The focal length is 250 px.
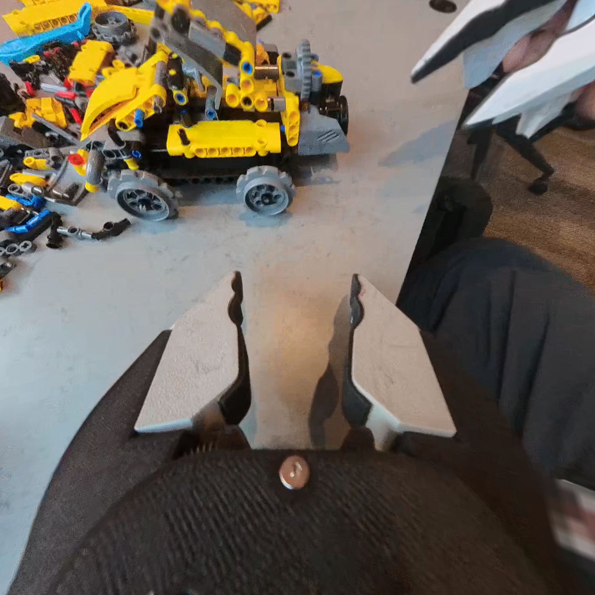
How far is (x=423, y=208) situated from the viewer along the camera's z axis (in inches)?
7.86

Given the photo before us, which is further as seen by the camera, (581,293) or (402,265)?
(581,293)

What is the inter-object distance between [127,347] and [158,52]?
18.6cm

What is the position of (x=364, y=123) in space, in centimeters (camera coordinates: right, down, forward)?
(6.2, -16.2, 23.1)

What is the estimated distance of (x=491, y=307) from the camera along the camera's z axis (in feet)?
0.802

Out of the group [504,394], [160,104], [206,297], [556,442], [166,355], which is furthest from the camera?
[504,394]

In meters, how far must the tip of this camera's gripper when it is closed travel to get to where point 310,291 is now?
0.023

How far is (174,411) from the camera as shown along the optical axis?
6.4 cm

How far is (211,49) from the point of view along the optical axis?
0.404 ft

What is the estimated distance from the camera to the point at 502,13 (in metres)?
0.142

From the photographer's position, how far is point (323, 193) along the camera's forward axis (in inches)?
7.91

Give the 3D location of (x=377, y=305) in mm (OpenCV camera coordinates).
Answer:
(33, 3, 104)

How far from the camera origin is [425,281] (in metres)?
0.299

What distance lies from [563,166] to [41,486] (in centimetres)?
186.2

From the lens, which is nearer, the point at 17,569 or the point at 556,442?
the point at 17,569

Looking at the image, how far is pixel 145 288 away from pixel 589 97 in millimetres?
318

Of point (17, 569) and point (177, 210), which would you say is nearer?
point (17, 569)

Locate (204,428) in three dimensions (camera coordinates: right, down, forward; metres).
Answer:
(-0.024, 0.034, 0.064)

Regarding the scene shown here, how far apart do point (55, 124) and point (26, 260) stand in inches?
4.79

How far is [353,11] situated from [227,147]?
0.968 ft

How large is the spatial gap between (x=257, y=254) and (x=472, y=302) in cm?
22.4

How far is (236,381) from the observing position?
2.85 inches

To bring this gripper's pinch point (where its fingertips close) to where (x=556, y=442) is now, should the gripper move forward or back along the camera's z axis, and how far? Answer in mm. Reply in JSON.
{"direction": "forward", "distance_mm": 22}

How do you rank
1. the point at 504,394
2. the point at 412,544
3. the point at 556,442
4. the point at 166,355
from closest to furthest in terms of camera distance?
the point at 412,544, the point at 166,355, the point at 556,442, the point at 504,394

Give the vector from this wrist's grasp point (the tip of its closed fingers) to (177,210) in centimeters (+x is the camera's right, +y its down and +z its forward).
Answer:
(-8.8, -4.9, 3.1)

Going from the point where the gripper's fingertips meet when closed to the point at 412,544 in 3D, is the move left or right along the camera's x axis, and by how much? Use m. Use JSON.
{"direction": "right", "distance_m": 0.019}

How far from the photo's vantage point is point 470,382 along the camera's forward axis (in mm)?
72
